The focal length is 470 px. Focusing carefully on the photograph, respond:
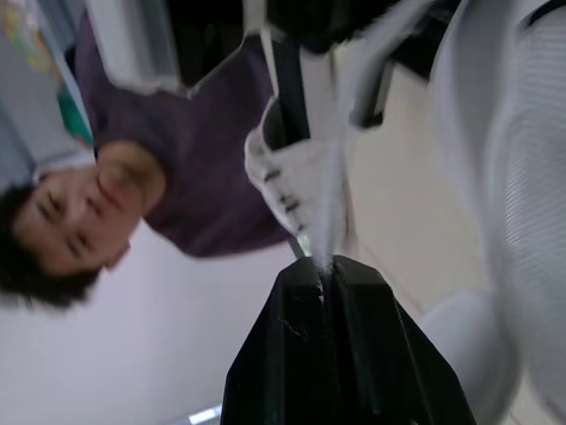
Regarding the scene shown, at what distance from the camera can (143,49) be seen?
0.446 feet

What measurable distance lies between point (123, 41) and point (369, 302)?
0.11 meters

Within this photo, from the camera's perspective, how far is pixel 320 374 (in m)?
0.06

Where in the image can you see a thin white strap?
[319, 216]

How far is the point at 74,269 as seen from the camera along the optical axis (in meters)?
0.80

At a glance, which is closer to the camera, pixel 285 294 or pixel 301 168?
pixel 285 294

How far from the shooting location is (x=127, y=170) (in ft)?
2.65

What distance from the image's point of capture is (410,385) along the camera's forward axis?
0.199ft

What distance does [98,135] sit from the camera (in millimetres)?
841

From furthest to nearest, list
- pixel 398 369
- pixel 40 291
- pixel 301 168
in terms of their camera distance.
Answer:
pixel 40 291, pixel 301 168, pixel 398 369

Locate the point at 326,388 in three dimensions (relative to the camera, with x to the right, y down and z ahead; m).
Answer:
(0.006, 0.023, 0.061)

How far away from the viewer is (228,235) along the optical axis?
3.002ft

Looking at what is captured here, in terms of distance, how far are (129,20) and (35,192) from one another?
0.76 m

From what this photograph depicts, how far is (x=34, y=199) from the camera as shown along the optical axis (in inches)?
30.82

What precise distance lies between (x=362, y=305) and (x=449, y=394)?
0.056ft

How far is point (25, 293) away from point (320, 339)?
82.8cm

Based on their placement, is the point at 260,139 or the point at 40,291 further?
the point at 40,291

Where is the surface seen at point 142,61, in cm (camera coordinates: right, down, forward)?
(-4.1, -4.4, 13.8)
